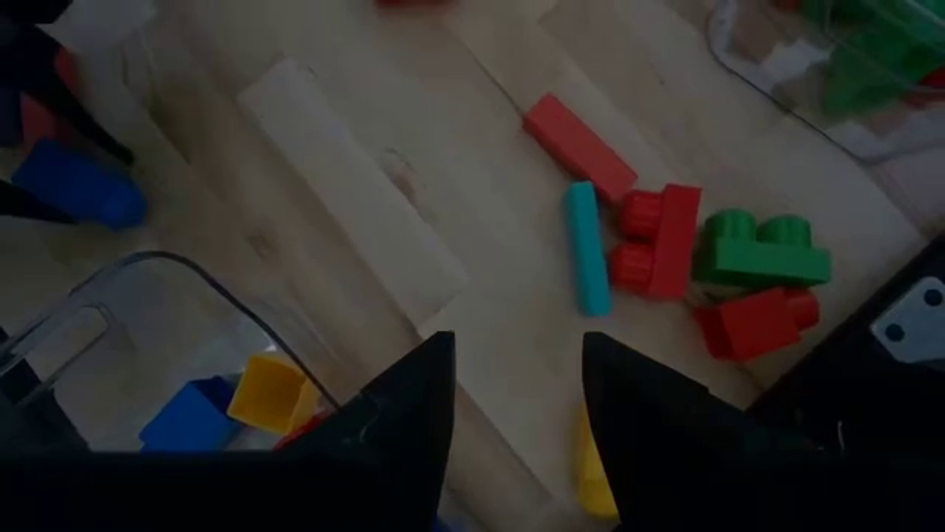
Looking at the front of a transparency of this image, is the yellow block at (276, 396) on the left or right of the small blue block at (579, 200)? Left.
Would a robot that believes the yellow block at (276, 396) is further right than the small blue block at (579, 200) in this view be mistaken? Yes.
